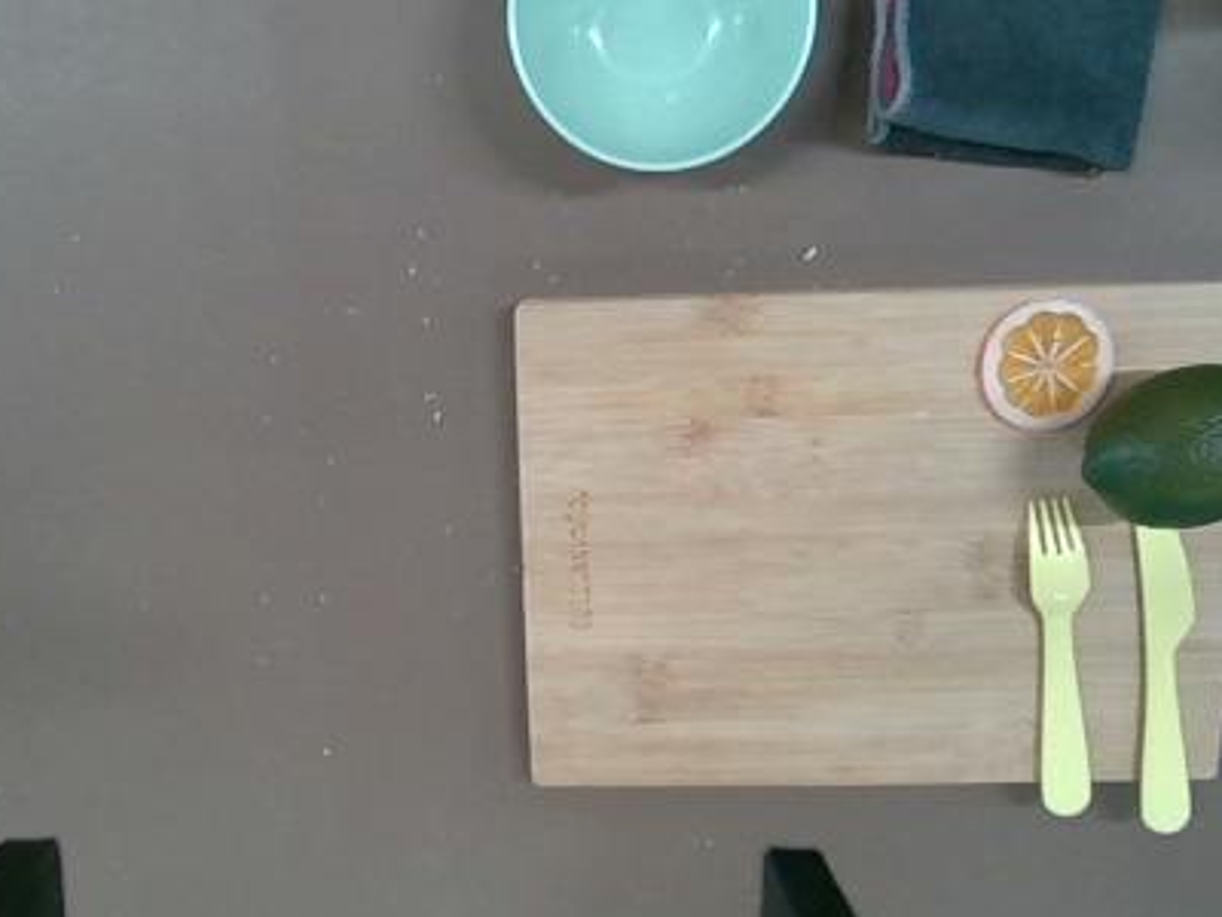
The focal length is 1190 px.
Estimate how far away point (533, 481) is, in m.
0.548
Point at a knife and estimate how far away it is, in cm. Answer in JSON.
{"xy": [1162, 563], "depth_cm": 53.2}
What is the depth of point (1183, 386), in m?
0.472
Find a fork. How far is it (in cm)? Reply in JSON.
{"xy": [1061, 576], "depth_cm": 52.9}
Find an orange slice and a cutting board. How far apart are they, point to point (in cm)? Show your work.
Orange slice: at (1049, 349), depth: about 51.3 cm
Cutting board: at (777, 487), depth: about 53.9 cm
Gap across the image: about 12.8 cm
Depth gap = 53.9 - 51.3 = 2.6 cm
Straight-line distance = sqrt(gap across the image^2 + depth gap^2) = sqrt(12.8^2 + 2.6^2) = 13.1 cm
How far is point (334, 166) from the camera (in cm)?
53.4
